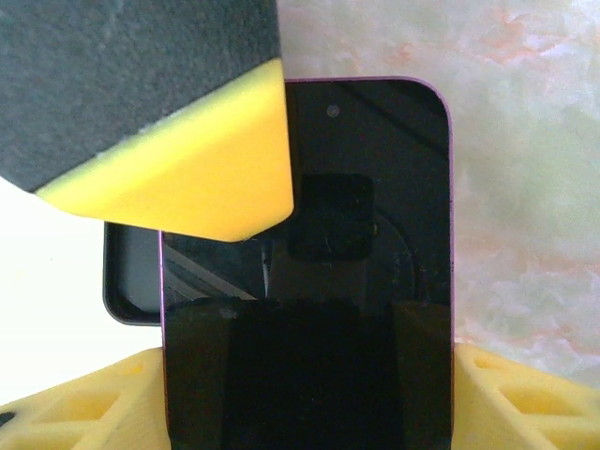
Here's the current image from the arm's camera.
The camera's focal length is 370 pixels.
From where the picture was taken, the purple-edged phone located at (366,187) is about 8.5 cm away.
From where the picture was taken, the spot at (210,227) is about 6.7 cm away.
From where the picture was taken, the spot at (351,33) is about 16.8 cm away.
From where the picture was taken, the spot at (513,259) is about 16.1 cm away.
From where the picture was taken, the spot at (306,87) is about 8.6 cm away.
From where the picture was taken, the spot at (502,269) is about 16.1 cm away.
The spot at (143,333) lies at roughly 16.5 cm from the camera.
